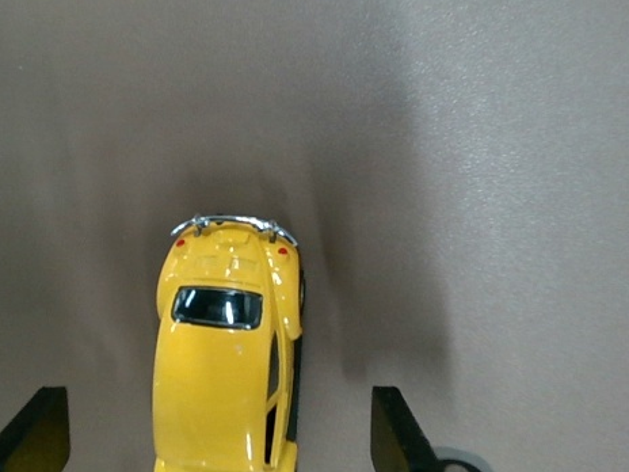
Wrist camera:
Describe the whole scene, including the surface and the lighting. A glossy yellow toy car with a chrome bumper, red tail lights and dark windows is seen from above, cut off by the bottom of the frame. It rests on a plain grey-brown surface that is otherwise mostly empty, with soft shadows around the car and a brighter sheen towards the right. Two dark gripper fingers reach in at the bottom, one on either side of the car.
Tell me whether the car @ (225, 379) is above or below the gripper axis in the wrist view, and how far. 13 millimeters up
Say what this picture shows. A yellow toy car sits on a plain grey-brown surface, with the dark fingers of a gripper visible at the bottom edge.
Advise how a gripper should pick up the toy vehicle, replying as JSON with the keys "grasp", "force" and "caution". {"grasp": "close the fingers on the left and right sides of the body", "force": "gentle but firm", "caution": "avoid pulling on the chrome bumper, and expect the wheels may roll if it is nudged"}
